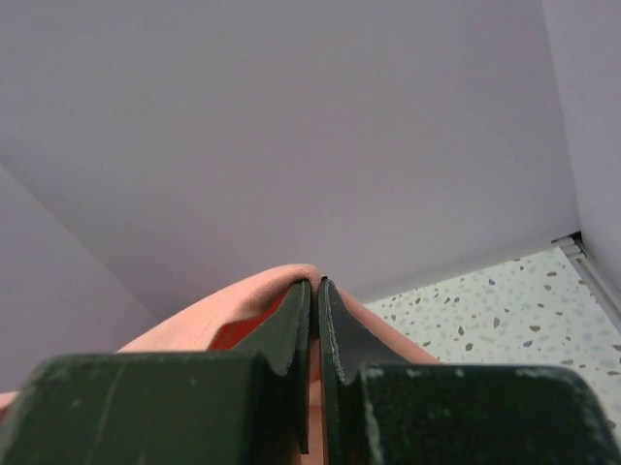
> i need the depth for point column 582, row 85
611 millimetres
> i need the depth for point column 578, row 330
703 millimetres
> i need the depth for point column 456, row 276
950 millimetres
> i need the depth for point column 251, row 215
933 millimetres
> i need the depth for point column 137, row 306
1153 millimetres
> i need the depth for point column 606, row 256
762 millimetres
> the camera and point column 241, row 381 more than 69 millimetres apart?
no
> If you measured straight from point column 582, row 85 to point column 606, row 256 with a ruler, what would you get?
357 millimetres
